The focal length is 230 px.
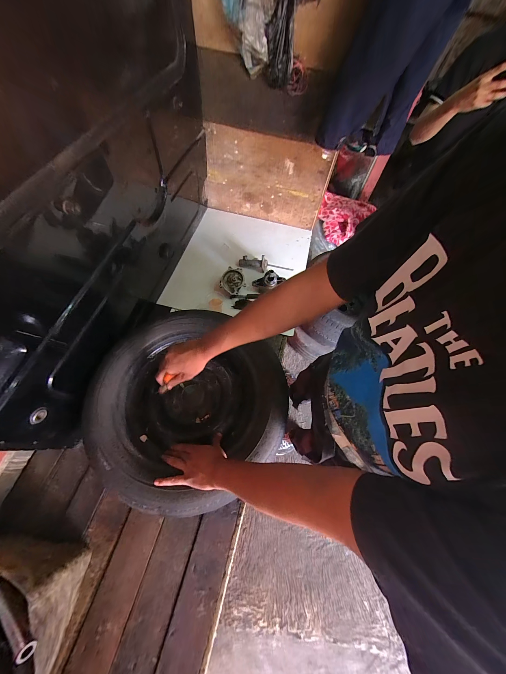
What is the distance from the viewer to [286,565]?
1103 mm

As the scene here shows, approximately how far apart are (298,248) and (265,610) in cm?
165.2

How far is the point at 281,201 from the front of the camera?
1073 millimetres

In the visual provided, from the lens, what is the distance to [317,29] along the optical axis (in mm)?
636

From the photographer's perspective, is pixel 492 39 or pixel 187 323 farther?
pixel 492 39

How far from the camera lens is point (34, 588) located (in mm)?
424

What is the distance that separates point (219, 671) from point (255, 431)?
1.283 meters

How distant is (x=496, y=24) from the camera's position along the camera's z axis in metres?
0.805

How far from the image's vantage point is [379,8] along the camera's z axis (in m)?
0.519

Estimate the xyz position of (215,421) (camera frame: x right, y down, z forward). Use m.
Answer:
(-0.105, 0.233, 0.634)

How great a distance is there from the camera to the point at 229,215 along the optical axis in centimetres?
117.6

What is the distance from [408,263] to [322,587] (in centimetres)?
149.4

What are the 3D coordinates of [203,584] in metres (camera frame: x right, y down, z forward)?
(-0.125, 0.628, 0.581)

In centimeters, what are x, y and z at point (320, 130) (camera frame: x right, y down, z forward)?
(21.7, -66.7, 74.0)

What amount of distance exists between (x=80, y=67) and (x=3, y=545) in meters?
1.296

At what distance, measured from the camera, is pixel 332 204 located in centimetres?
174.4

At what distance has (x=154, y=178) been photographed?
3.552 ft

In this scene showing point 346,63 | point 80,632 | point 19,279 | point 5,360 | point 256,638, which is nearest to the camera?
point 5,360

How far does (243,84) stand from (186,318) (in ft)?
2.612

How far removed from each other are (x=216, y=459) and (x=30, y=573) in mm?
408

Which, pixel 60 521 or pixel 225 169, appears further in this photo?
pixel 225 169

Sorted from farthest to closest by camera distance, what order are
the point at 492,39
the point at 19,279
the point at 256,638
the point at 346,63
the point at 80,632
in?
the point at 256,638, the point at 492,39, the point at 19,279, the point at 346,63, the point at 80,632

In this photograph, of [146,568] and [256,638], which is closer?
[146,568]
